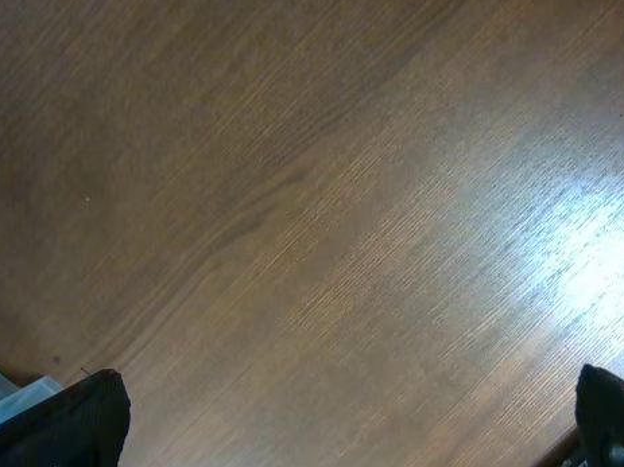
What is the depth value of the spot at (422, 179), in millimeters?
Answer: Approximately 327mm.
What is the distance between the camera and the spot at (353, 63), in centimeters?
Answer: Approximately 31.7cm.
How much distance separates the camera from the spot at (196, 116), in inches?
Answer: About 12.8in.
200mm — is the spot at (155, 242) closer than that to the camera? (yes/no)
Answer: No.
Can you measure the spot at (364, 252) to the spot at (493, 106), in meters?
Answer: About 0.146m, straight-line.
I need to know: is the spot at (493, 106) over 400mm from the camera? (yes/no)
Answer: No.
